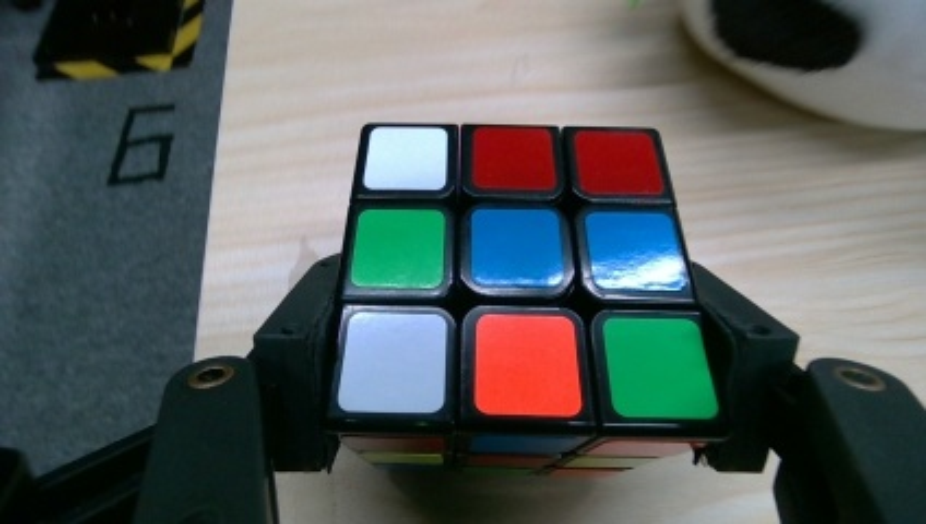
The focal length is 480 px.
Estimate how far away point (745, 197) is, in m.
0.15
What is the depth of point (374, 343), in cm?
6.5
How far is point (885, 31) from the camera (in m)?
0.12
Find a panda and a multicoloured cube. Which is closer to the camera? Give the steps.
Panda: pixel (830, 51), depth: about 12.0 cm
Multicoloured cube: pixel (523, 365), depth: about 6.2 cm
Compare the depths: 6.2 < 12.0
Closer to the camera: multicoloured cube
